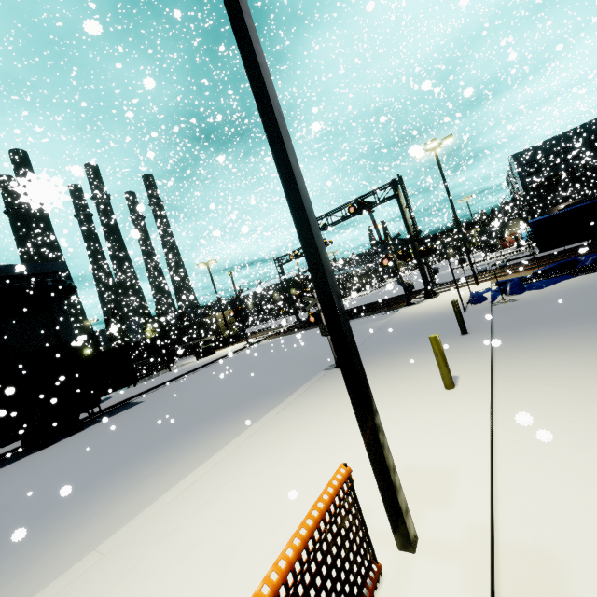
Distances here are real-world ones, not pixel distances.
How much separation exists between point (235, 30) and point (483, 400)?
651cm

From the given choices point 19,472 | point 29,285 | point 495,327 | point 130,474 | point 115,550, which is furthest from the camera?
point 29,285

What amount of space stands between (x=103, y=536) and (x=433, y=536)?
5775mm

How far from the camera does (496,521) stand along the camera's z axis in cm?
318

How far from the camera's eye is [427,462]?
4238mm

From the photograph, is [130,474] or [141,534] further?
[130,474]

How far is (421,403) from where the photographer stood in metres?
6.04

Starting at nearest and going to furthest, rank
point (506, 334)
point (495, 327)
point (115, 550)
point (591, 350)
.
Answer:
point (115, 550)
point (591, 350)
point (506, 334)
point (495, 327)

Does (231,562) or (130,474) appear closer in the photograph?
(231,562)

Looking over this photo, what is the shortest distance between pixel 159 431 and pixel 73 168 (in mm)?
9319

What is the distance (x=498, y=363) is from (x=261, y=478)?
5998mm

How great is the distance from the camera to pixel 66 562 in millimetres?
5035

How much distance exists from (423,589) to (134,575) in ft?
11.8

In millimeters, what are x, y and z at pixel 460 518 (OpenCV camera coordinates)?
(1728, 2346, 3188)

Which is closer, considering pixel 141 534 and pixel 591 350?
pixel 141 534

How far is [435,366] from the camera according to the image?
309 inches

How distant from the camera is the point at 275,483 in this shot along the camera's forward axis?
4875mm

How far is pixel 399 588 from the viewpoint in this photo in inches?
106

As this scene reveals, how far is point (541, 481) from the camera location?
11.5 ft

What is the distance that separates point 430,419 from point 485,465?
4.94 feet

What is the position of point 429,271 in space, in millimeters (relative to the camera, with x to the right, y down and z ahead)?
(9138, -1854, 20812)

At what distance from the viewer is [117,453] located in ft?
32.3

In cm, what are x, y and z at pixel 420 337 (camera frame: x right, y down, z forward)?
(462, 147, 1133)
